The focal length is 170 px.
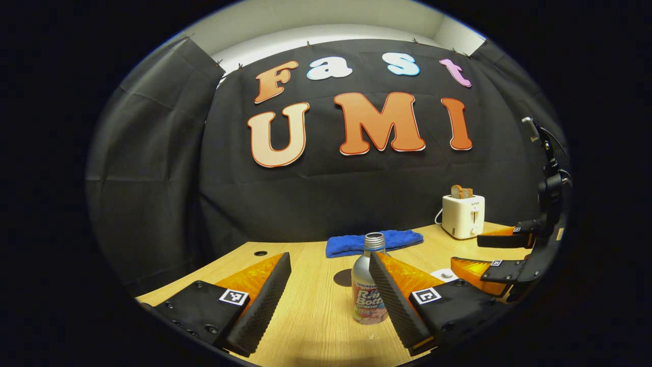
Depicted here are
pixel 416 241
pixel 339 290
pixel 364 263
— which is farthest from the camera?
pixel 416 241

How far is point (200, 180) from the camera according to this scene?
2.181ft

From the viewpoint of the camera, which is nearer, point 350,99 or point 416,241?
point 416,241

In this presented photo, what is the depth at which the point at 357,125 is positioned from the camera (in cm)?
59.8

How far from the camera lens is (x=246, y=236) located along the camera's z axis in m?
0.665

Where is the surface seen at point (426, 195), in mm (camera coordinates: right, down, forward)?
(429, 48, 599)

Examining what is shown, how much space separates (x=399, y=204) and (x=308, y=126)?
1.708ft

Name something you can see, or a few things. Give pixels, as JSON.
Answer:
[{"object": "light wood table", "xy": [305, 316]}, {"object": "white lid", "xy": [443, 275]}]

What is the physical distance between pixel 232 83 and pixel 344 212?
1.116 metres

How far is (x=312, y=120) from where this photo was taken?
2.059ft

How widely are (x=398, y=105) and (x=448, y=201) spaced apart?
0.502m

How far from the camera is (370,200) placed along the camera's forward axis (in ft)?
2.021

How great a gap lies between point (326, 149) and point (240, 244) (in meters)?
0.642

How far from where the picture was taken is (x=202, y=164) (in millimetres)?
669

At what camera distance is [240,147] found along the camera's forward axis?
2.191 feet

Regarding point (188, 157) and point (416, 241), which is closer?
point (416, 241)

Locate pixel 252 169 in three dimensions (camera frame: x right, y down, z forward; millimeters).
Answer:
(-317, -79, 651)

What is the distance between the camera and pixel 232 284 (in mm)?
72
